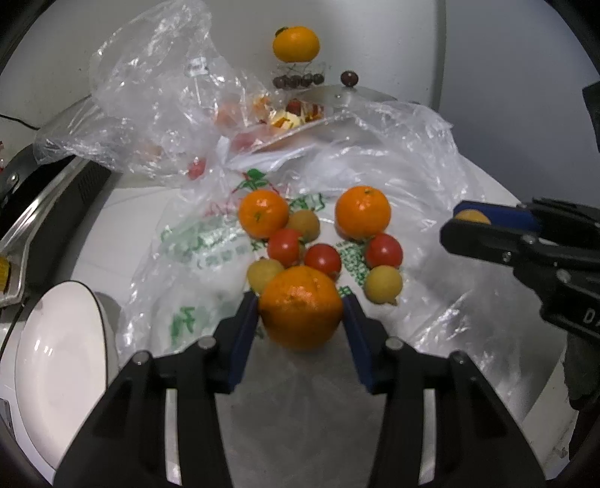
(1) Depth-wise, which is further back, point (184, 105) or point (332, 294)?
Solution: point (184, 105)
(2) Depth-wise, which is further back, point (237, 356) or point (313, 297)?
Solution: point (313, 297)
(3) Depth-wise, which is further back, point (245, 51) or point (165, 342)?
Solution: point (245, 51)
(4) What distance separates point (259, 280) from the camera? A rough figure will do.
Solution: 143 mm
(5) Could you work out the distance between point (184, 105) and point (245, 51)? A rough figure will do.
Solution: 332 mm
